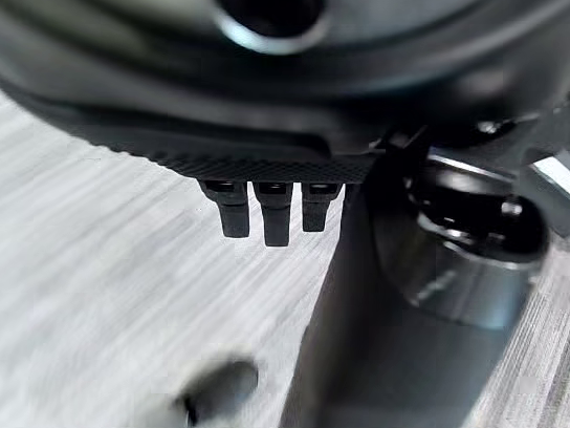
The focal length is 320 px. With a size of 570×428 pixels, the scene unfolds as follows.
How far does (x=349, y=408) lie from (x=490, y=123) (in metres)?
0.070

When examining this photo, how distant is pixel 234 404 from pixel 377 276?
1.809 ft

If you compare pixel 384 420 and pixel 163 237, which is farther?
pixel 163 237

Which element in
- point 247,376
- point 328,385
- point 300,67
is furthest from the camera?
point 247,376

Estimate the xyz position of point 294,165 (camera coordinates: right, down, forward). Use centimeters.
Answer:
(0.3, -1.2, 7.7)

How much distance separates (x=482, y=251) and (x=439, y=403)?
0.035 m

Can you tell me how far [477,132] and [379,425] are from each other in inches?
2.68

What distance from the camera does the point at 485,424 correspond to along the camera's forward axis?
582 millimetres

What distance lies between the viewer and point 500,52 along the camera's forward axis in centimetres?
4.7

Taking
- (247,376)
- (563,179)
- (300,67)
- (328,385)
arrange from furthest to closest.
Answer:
(563,179)
(247,376)
(328,385)
(300,67)

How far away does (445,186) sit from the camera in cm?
5.8

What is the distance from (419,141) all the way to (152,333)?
0.560 m

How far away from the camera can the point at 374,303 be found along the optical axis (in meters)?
0.062

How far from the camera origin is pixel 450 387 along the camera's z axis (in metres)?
0.060

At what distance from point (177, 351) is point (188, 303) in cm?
7.6

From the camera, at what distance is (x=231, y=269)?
59.8cm

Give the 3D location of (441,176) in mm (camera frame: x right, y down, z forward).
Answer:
(30, -7, 58)

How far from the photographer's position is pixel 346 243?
0.073 metres

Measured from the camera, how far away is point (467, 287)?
52mm

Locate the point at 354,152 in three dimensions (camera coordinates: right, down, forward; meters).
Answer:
(0.015, -0.013, 0.067)

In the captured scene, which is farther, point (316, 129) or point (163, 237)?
point (163, 237)

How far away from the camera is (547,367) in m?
0.666

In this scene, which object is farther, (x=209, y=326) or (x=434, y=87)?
(x=209, y=326)
